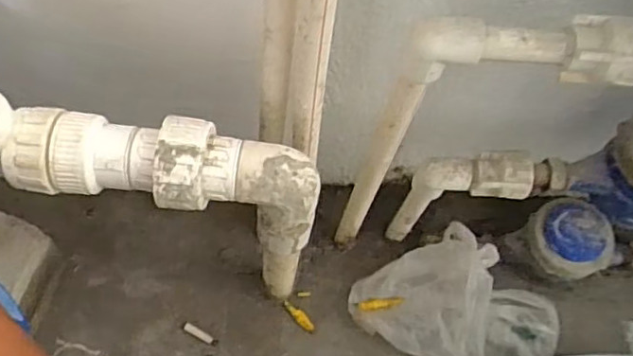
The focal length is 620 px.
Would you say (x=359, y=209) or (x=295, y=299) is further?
(x=295, y=299)

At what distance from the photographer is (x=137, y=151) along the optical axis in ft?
1.307

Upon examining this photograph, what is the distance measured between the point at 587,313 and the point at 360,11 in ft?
1.679

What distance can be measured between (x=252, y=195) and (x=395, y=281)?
12.20 inches

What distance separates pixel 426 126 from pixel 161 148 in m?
0.315

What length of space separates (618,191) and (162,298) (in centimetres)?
45.9

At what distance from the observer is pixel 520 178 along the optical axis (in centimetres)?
54.1

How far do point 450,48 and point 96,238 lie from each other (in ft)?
1.558

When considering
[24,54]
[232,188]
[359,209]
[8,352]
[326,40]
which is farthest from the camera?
[359,209]

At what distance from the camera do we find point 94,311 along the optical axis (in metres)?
0.659

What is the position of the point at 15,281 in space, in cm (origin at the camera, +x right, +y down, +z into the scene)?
(-28.1, 9.7, 57.2)

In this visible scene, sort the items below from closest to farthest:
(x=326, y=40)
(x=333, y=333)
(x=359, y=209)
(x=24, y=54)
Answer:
(x=326, y=40), (x=24, y=54), (x=359, y=209), (x=333, y=333)

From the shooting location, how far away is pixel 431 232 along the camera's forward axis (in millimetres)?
761

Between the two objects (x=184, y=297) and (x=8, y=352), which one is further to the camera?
(x=184, y=297)

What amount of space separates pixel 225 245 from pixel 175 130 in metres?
0.325

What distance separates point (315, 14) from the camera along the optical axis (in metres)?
0.336

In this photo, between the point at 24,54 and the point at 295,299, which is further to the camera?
the point at 295,299

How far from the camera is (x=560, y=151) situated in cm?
61.2

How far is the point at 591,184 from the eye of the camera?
21.69 inches

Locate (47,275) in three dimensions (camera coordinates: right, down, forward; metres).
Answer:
(-0.287, 0.103, 0.656)

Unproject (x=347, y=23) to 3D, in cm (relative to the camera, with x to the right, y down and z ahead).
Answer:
(2.3, -11.6, 46.8)

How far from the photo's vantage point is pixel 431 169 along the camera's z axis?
0.538 metres

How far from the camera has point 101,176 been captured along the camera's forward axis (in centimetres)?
40.1
